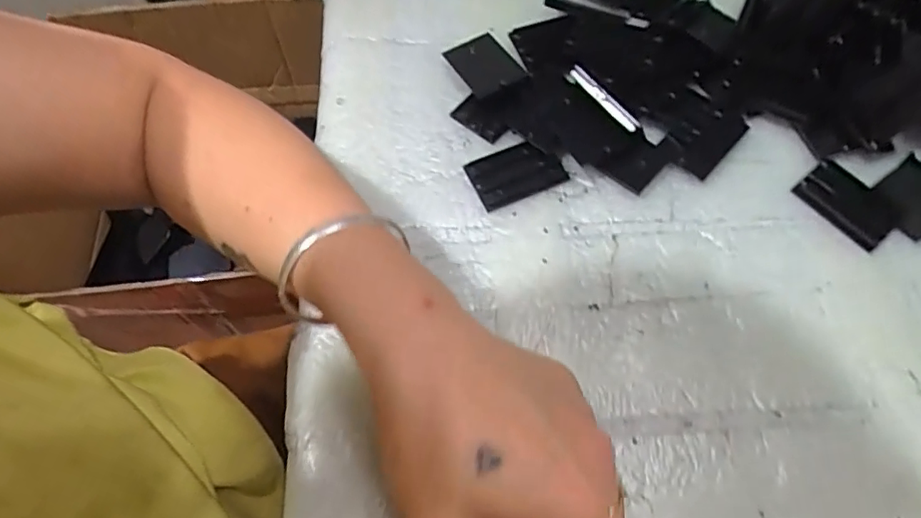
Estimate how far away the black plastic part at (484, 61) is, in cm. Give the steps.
Edge pixels: (442, 53), (526, 73)
Physical size ~ 5.6 cm
Apparent size = sqrt((526 - 442)**2 + (73 - 53)**2) = 86 px
Focal length ~ 550 px
Depth = focal length * physical size / apparent size = 550 * 5.6 / 86 = 35.8 cm
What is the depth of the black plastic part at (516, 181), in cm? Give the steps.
Edge pixels: (474, 189), (557, 157)
Physical size ~ 5.4 cm
Apparent size = sqrt((557 - 474)**2 + (189 - 157)**2) = 89 px
Depth = focal length * physical size / apparent size = 550 * 5.4 / 89 = 33.4 cm
